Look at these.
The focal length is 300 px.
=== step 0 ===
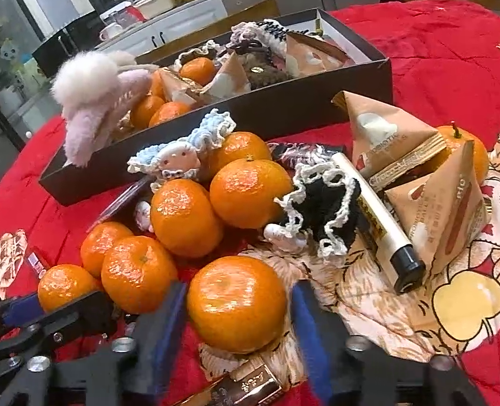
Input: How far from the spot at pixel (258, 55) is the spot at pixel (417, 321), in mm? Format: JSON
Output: {"result_mm": 235}
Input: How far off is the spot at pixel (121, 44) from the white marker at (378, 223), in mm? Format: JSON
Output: {"result_mm": 1841}
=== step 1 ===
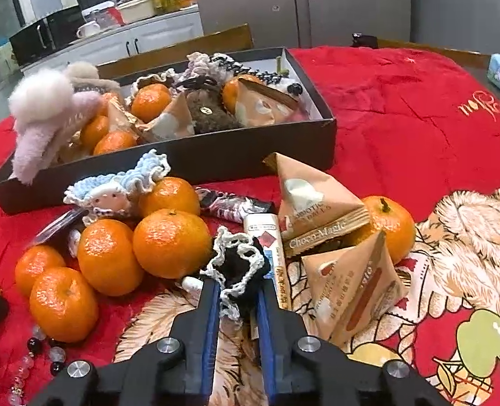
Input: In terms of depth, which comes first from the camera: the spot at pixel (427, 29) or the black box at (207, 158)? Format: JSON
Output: {"result": "black box at (207, 158)"}
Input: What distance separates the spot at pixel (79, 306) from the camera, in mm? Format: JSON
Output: {"result_mm": 121}
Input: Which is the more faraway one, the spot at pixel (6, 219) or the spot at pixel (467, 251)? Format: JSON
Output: {"result": "spot at pixel (6, 219)"}
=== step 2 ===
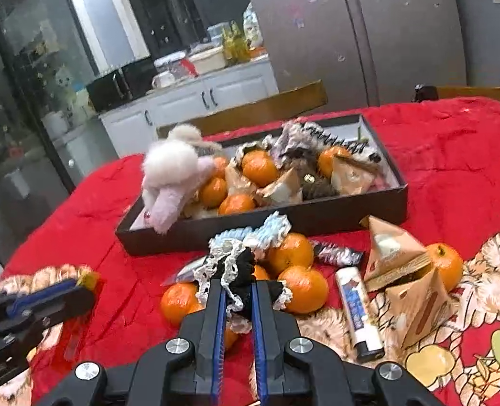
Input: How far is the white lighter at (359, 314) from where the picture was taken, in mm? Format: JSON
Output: {"result_mm": 179}
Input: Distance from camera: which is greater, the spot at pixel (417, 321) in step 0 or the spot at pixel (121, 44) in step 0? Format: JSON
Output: {"result": "spot at pixel (121, 44) in step 0"}
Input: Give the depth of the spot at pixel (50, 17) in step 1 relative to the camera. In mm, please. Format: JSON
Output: {"result_mm": 1217}
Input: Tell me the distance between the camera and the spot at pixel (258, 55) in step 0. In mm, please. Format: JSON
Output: {"result_mm": 239}
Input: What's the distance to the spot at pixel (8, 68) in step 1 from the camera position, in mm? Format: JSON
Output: {"result_mm": 1444}
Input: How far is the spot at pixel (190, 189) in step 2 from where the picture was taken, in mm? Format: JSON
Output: {"result_mm": 302}
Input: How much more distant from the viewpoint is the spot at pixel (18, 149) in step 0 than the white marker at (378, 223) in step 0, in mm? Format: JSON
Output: {"result_mm": 1292}
